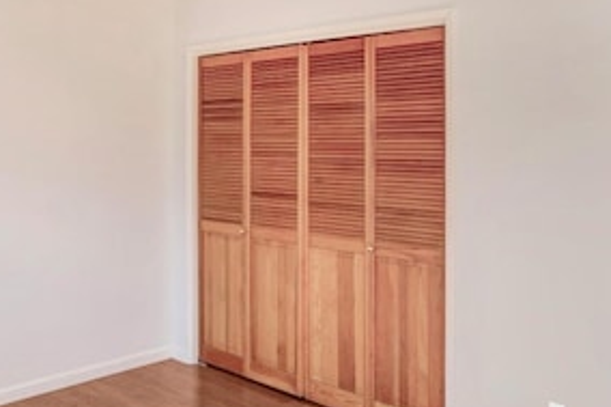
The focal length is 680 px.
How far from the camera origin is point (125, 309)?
437 cm

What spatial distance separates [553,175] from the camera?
9.27 ft

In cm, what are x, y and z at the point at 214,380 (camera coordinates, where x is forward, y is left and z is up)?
(424, 57, -108)

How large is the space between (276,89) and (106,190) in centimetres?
125

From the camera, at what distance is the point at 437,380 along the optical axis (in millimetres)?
3315

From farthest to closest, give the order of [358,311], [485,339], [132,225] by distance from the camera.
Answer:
[132,225] > [358,311] > [485,339]

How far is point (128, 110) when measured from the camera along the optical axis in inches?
169

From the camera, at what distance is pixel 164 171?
4.54 meters

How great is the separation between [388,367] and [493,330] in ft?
2.20

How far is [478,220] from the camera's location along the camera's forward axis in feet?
10.0

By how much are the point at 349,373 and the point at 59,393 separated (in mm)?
1692

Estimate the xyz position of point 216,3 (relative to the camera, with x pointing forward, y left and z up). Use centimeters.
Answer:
(418, 56, 124)

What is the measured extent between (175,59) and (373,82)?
64.0 inches

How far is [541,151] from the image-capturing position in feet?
9.36

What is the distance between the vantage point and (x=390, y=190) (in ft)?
11.3

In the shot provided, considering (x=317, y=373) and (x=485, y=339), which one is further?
(x=317, y=373)

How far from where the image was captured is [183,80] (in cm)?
442

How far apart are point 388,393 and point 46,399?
1919 millimetres

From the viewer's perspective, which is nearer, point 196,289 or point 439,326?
point 439,326

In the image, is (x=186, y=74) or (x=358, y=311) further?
(x=186, y=74)

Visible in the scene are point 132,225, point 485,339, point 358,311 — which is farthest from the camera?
point 132,225

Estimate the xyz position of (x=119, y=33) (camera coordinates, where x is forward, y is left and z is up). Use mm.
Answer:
(4207, 1167, 1067)

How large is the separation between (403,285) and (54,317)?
6.77 feet
